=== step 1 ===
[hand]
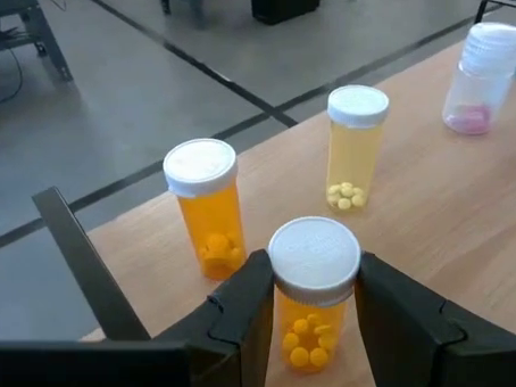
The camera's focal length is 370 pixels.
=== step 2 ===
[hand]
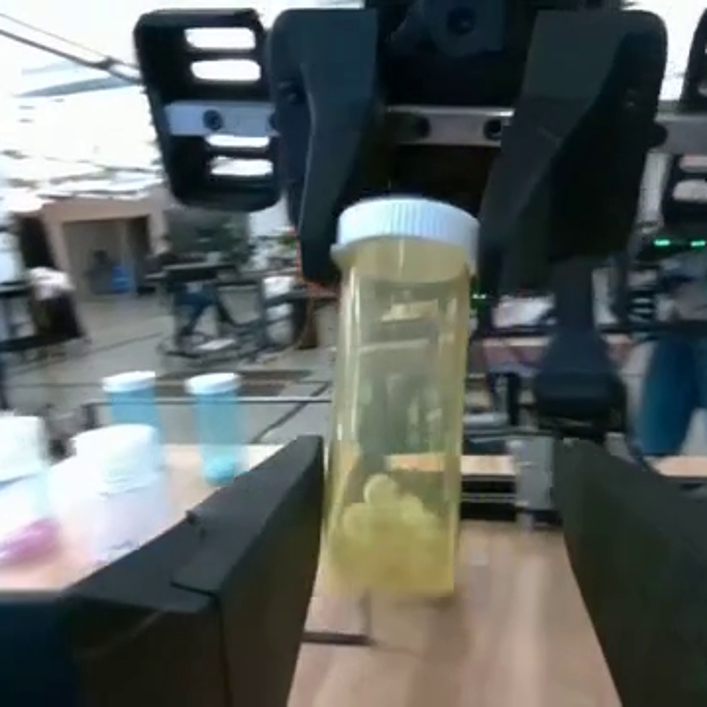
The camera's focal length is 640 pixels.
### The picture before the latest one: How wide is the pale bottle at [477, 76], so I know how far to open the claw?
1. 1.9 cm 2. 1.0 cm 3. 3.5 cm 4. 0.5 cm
3

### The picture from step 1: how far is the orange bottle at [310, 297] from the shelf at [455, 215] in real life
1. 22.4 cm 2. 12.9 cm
2

